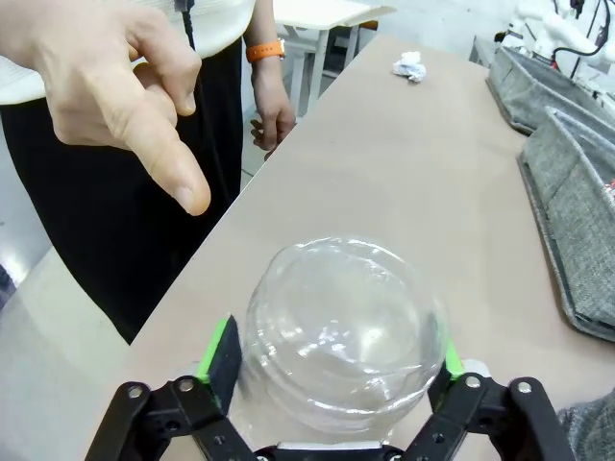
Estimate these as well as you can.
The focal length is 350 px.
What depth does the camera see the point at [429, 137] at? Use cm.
Maybe 39.3 cm.
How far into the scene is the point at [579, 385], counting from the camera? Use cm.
About 18.6 cm from the camera.
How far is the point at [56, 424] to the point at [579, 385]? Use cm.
130.0 cm or so.
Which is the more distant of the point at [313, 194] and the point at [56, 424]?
The point at [56, 424] is farther.
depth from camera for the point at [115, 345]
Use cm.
The camera is 103.0 cm from the point at [115, 345].
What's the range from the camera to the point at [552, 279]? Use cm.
It's about 25.8 cm away.
